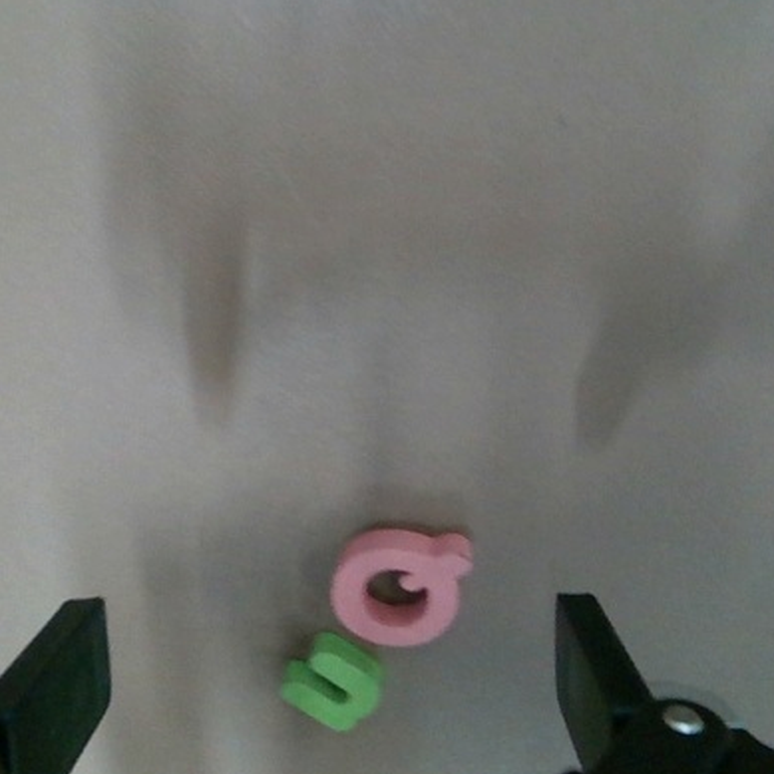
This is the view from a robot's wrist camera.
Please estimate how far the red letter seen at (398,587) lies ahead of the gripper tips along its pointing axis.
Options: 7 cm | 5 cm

5 cm

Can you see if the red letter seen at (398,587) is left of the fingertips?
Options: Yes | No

No

